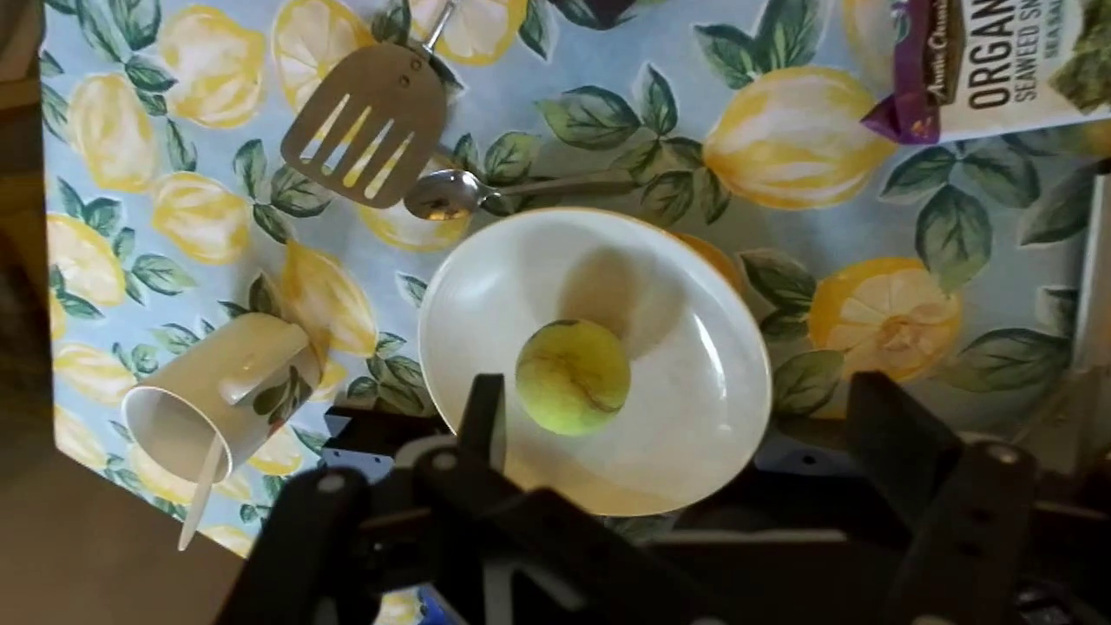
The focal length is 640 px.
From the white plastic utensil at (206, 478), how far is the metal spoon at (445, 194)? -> approx. 24.5 cm
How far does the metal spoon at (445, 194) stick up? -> approx. 2.2 cm
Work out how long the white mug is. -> approx. 13.2 cm
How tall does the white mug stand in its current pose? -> approx. 9.6 cm
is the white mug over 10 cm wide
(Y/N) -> N
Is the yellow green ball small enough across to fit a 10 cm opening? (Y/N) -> Y
